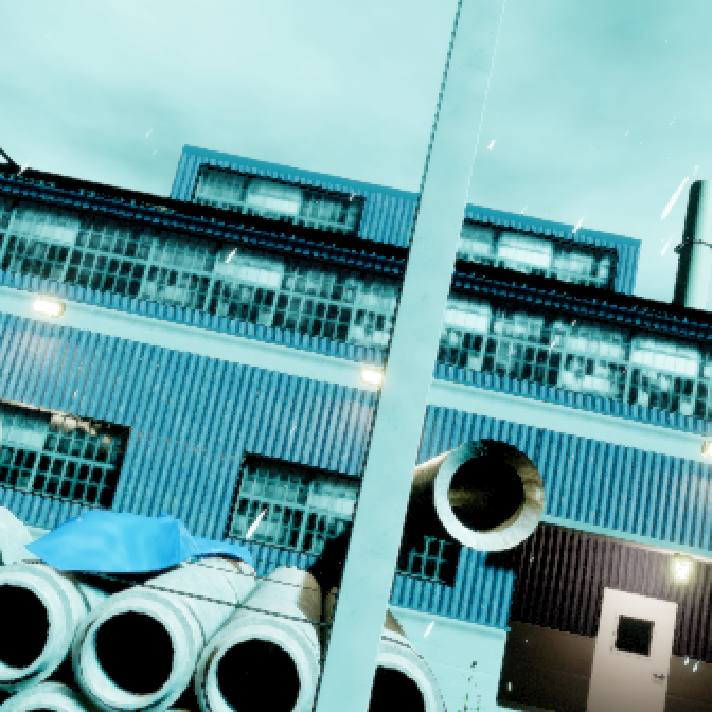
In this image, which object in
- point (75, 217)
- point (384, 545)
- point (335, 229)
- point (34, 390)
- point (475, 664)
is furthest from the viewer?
point (335, 229)

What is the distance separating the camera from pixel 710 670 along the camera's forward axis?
13.1 metres

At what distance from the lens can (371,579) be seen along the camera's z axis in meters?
2.35

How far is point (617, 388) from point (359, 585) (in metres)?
11.1

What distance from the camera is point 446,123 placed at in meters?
2.76

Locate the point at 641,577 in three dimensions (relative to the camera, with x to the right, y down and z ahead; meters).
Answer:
(5.68, 4.46, 13.46)

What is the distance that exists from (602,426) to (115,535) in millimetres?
8657

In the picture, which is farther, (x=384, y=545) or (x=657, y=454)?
(x=657, y=454)

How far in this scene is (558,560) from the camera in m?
13.5

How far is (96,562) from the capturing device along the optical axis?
6.24m

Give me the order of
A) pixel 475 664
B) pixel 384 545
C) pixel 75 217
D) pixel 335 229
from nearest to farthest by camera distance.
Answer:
pixel 384 545 < pixel 475 664 < pixel 75 217 < pixel 335 229

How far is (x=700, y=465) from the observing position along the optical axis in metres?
12.0

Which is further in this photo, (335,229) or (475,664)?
(335,229)

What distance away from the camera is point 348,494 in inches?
462

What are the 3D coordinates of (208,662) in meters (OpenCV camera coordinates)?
(-1.26, 2.63, 5.63)

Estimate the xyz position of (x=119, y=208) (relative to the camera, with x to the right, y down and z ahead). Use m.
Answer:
(-4.37, -2.68, 12.58)

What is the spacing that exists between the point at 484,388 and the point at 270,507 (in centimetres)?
432

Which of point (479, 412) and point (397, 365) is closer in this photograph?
point (397, 365)

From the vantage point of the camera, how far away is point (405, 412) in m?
2.50

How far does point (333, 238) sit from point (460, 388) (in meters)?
3.57

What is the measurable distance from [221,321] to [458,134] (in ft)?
32.3

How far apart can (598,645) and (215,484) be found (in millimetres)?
8168

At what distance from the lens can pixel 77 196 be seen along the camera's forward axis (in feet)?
41.3
